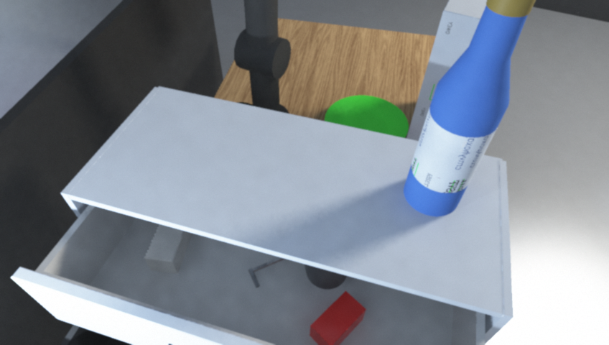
Input: From the camera's point of view, which is nearer: the block at 337,320 or point 138,234?
Output: The block at 337,320
Input: The hex key at 260,267 — depth?
Output: 19.7 inches
Input: Which is closer: the plate at 368,115, point 238,238?
Output: Point 238,238
Input: How far do you reckon the hex key at 260,267 is from the block at 337,320?
Output: 4.7 inches
Input: Which is farther out, the bottle at 465,111 or point 309,317?
Output: Point 309,317
Input: Estimate depth: point 482,338.
Output: 14.7 inches
